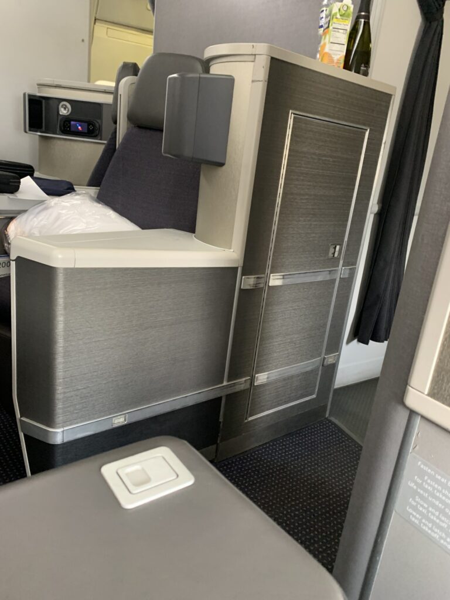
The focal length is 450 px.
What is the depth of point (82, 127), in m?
2.093
